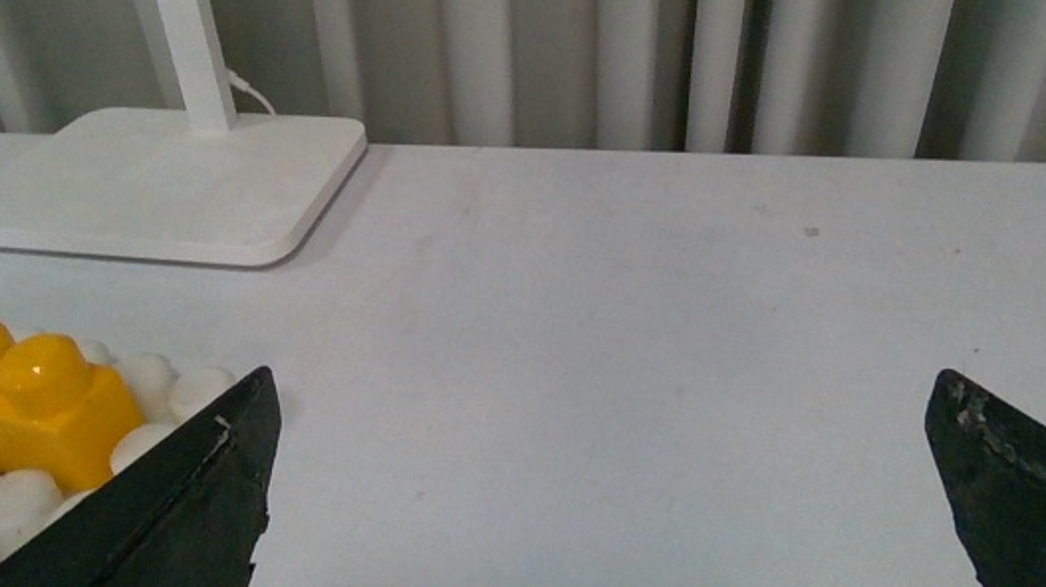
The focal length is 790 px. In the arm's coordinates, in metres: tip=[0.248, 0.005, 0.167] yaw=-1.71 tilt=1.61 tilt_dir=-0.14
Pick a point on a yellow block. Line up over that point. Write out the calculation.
Yellow block: at (26, 405)
Where the gripper would land: below the picture
Offset right in the picture ~ -0.170 m
Offset up in the picture ~ 0.113 m
Picture right, in the arm's axes = (cos(yaw), sin(yaw)) = (cos(-1.71), sin(-1.71)) = (-0.139, -0.990)
Picture up, in the arm's axes = (-sin(yaw), cos(yaw)) = (0.990, -0.139)
Move = offset right * picture right + offset up * picture up = -0.170 * (-0.139, -0.990) + 0.113 * (0.990, -0.139) = (0.136, 0.153) m
Goal = tip + move = (0.248, 0.005) + (0.136, 0.153) = (0.384, 0.158) m
Length of the move = sqrt(0.136**2 + 0.153**2) = 0.205 m
Lined up to begin with (within 0.02 m)? 0.205 >= 0.02, so no
